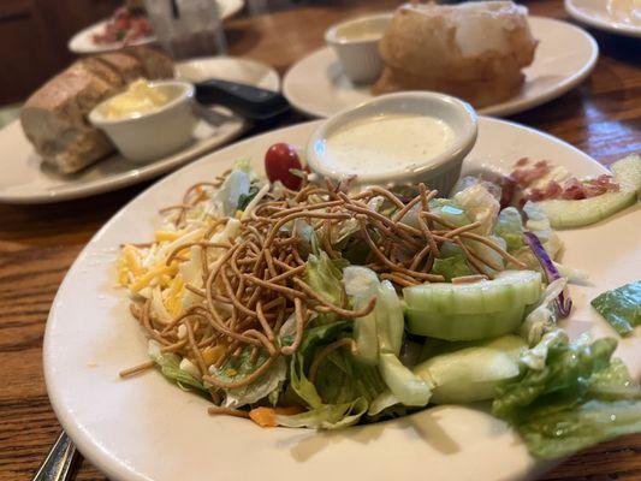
The cucumber slice at (475, 295) from the white salad plate at (538, 87), distance? I need it in meters.
0.218
Which of the white salad plate at (538, 87) and the white ramekin of dressing at (396, 141) is the physically bigger object?
white salad plate
The cucumber slice at (475, 295) — real length? I need it in meters.
0.045
Determine whether the bread loaf at (78, 100) or the cucumber slice at (475, 295) is closer to the camera.
cucumber slice
Next: overall length of the white ceramic bowl at (411, 107). I need it in meters.
0.075
